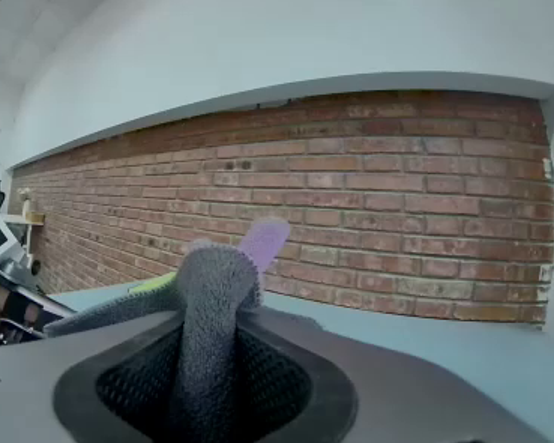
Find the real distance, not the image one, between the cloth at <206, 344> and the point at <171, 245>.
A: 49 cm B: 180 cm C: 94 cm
C
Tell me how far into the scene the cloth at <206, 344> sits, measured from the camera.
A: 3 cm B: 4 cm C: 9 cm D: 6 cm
C
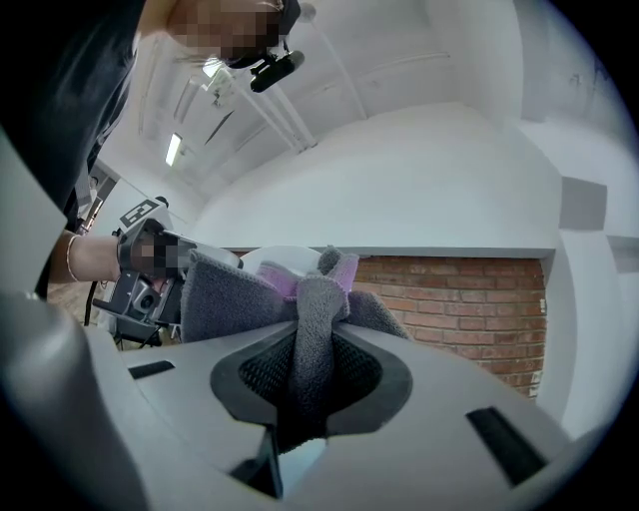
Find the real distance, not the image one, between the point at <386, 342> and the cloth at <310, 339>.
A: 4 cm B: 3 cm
A
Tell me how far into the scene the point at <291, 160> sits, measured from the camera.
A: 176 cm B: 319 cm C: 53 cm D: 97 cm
A
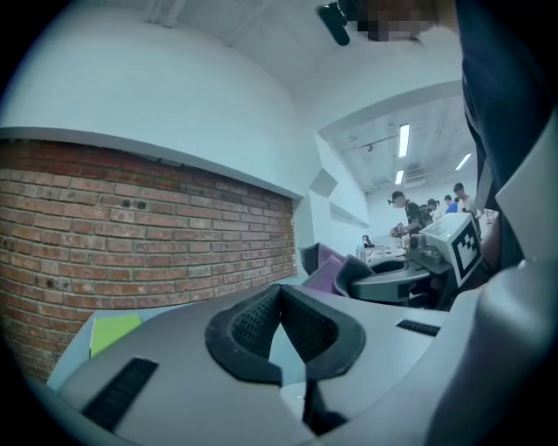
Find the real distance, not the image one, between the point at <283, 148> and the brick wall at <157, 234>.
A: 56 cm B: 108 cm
B
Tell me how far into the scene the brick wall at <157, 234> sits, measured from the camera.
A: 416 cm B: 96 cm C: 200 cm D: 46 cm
D
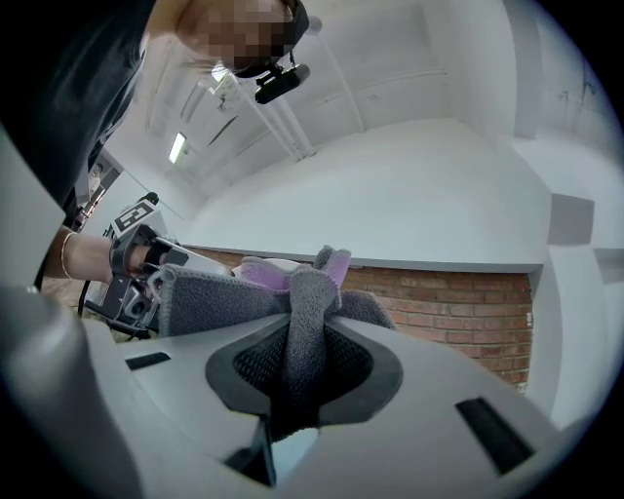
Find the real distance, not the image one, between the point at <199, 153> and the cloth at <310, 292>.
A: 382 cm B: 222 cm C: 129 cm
A
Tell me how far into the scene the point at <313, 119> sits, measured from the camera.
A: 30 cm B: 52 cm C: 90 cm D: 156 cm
D
